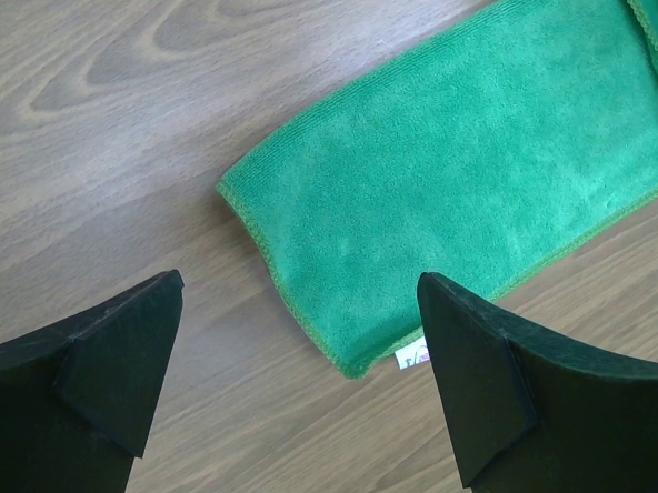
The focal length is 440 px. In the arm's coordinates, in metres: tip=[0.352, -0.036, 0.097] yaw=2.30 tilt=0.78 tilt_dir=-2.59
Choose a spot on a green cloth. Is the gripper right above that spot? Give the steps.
Green cloth: at (475, 159)
Where the gripper would land: (279, 244)
Gap right in the image: about 0.109 m
Gap up in the image: about 0.044 m
Image right, in the arm's axes = (cos(yaw), sin(yaw)) = (cos(2.30), sin(2.30)) = (-0.666, 0.746)
Image up, in the arm's axes = (-sin(yaw), cos(yaw)) = (-0.746, -0.666)
Move = gap right * image right + gap up * image up = 0.109 * (-0.666, 0.746) + 0.044 * (-0.746, -0.666) = (-0.105, 0.052) m
Target = tip + move = (0.352, -0.036) + (-0.105, 0.052) = (0.247, 0.016) m
Distance to move = sqrt((-0.105)^2 + 0.052^2) = 0.117 m
Lined up (within 0.02 m)? 0.117 >= 0.02, so no
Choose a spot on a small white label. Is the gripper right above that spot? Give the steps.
Small white label: at (416, 353)
Where the gripper would land: (279, 244)
Gap right in the image: about 0.081 m
Gap up in the image: about -0.070 m
Image right, in the arm's axes = (cos(yaw), sin(yaw)) = (cos(2.30), sin(2.30)) = (-0.666, 0.746)
Image up, in the arm's axes = (-sin(yaw), cos(yaw)) = (-0.746, -0.666)
Move = gap right * image right + gap up * image up = 0.081 * (-0.666, 0.746) + (-0.070) * (-0.746, -0.666) = (-0.002, 0.107) m
Target = tip + move = (0.352, -0.036) + (-0.002, 0.107) = (0.350, 0.071) m
Distance to move = sqrt((-0.002)^2 + 0.107^2) = 0.107 m
Lined up (within 0.02 m)? 0.107 >= 0.02, so no
